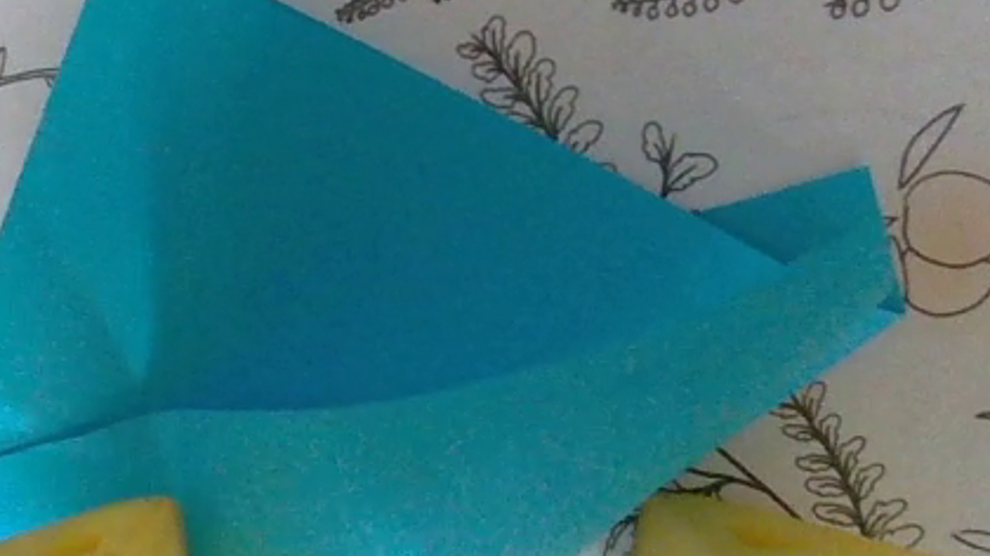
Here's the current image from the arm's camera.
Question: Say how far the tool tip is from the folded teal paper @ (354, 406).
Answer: 1.6 centimeters

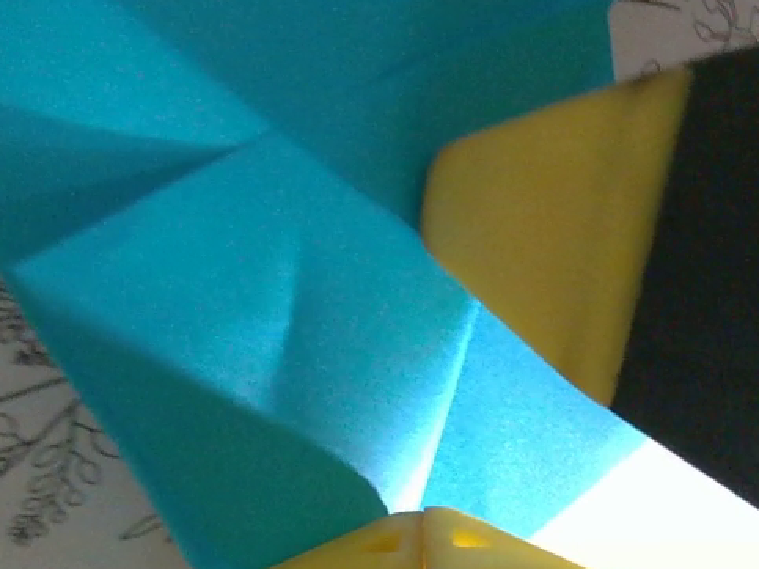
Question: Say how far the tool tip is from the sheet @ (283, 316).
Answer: 4.1 centimeters

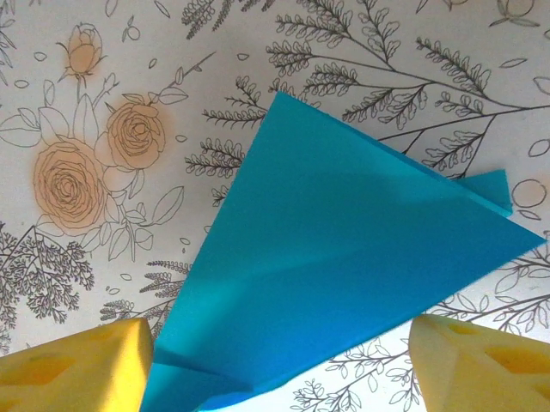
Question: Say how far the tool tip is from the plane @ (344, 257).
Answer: 3.0 centimeters

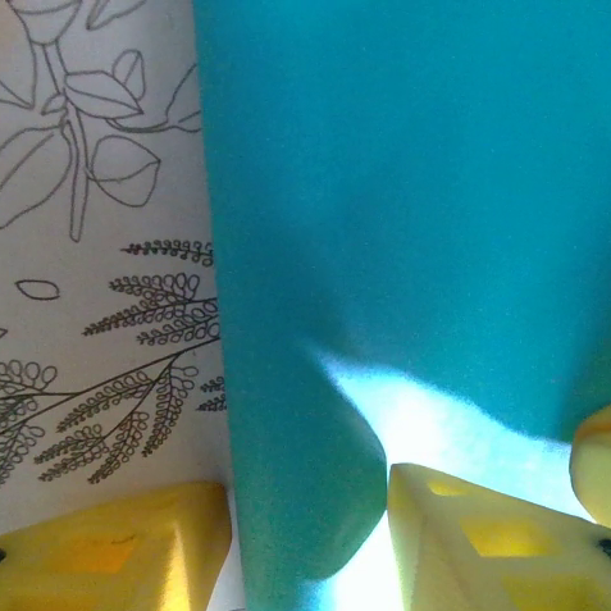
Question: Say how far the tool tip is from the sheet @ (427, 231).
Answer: 5.3 centimeters

